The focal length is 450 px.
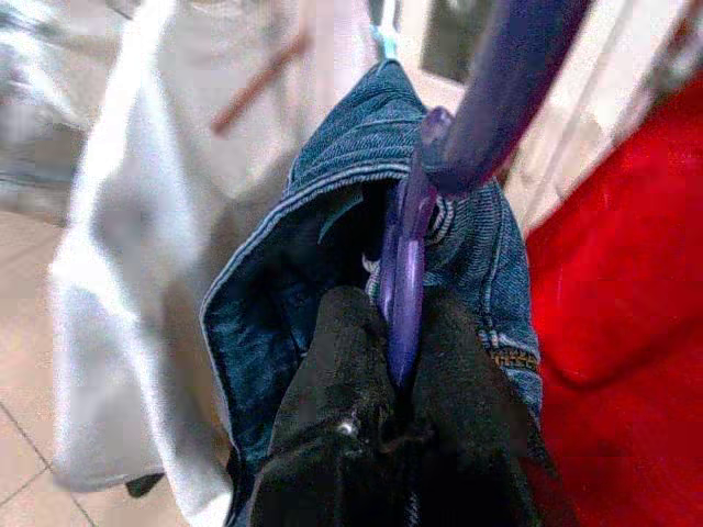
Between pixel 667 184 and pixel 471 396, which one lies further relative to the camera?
pixel 667 184

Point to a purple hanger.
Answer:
(412, 221)

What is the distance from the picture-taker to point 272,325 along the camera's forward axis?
147mm

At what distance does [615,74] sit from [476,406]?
726mm

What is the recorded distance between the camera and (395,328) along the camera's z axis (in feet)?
0.241

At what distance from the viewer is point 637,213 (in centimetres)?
30.0

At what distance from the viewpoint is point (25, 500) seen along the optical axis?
751 mm

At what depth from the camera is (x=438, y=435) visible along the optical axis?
5.9 centimetres

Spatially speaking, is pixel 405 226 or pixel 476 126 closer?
pixel 476 126

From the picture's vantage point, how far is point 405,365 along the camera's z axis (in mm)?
71

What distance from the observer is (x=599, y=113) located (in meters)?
0.667

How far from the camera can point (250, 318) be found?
14.1cm

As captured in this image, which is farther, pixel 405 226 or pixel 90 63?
pixel 90 63

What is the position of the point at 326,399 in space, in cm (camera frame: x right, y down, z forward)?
(-0.4, 1.9, 6.0)

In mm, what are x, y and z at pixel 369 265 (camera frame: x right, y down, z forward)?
(4, 1, 104)

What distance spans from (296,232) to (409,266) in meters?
0.048

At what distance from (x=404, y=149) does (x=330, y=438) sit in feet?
0.180
